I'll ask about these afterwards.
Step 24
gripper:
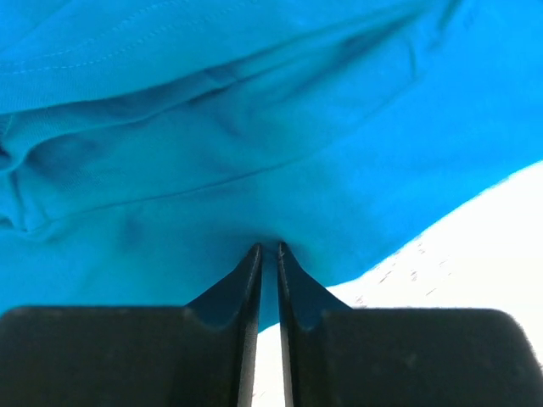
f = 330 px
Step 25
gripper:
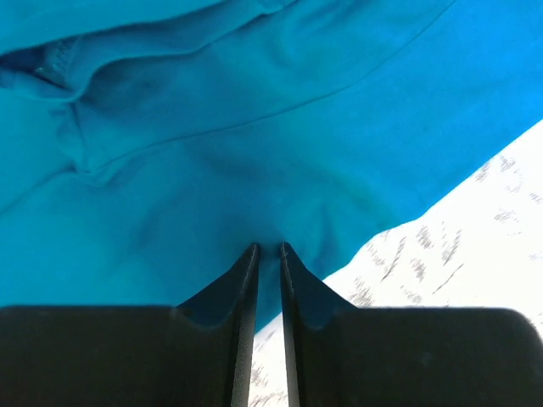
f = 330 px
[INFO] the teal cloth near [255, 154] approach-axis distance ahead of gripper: 23 mm
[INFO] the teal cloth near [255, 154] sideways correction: left by 5 mm
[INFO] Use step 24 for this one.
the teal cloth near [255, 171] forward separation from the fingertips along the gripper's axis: 18 mm
